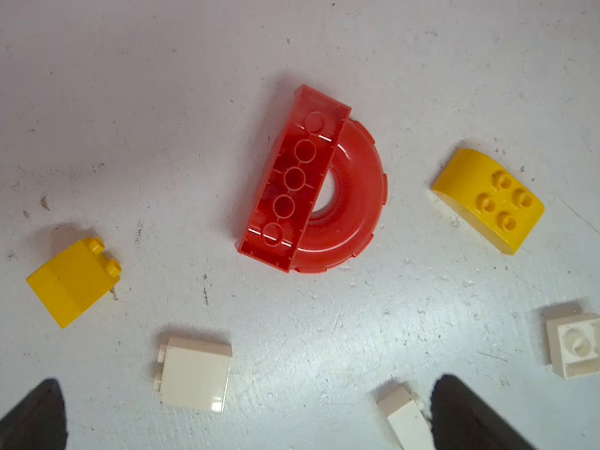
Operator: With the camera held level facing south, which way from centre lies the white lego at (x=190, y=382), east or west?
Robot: east
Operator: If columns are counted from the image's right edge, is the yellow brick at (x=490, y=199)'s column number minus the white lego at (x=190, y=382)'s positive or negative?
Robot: negative
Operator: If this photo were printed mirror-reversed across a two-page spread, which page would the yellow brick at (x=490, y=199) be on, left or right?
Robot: left
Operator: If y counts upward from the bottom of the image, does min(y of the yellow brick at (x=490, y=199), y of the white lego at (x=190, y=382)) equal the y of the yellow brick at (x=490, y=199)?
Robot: no
